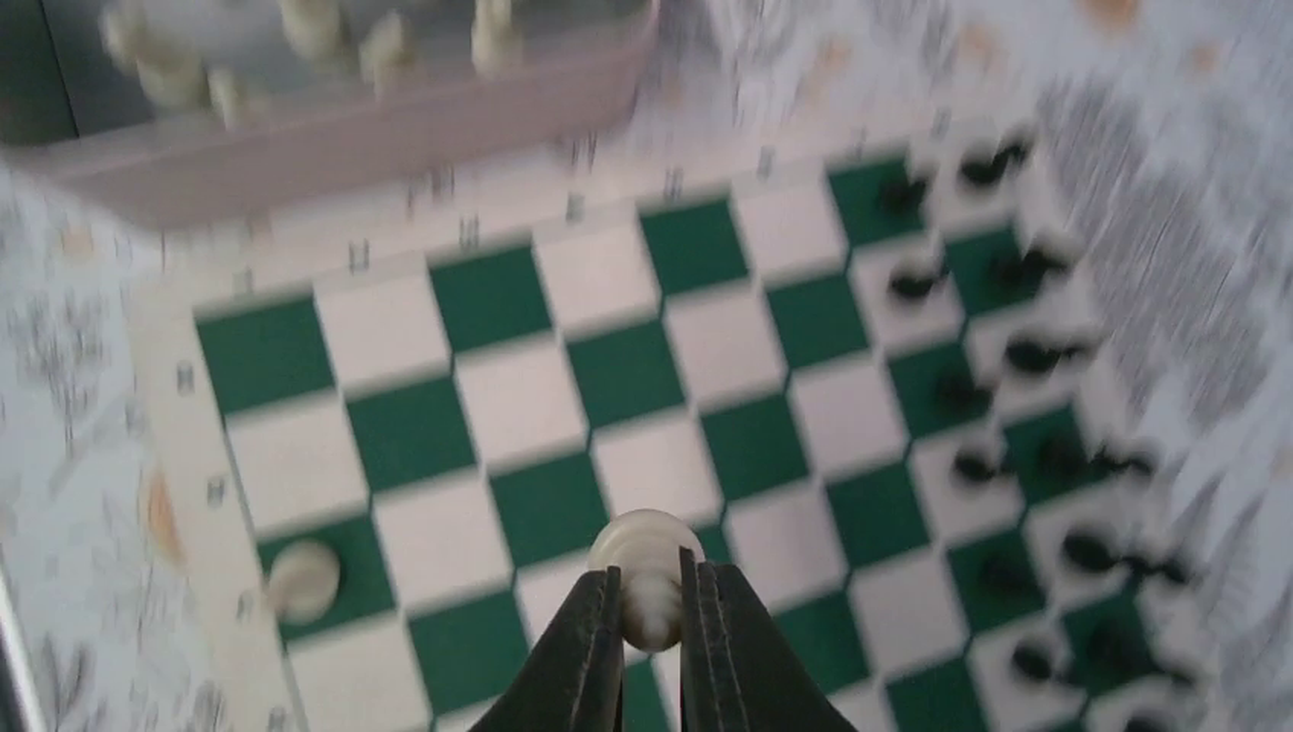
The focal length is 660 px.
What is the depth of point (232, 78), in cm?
21.4
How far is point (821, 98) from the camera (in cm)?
25.0
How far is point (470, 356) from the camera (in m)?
0.221
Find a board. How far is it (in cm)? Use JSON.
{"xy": [625, 336], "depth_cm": 22.9}
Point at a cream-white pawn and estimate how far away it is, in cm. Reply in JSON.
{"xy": [302, 583], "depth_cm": 20.0}
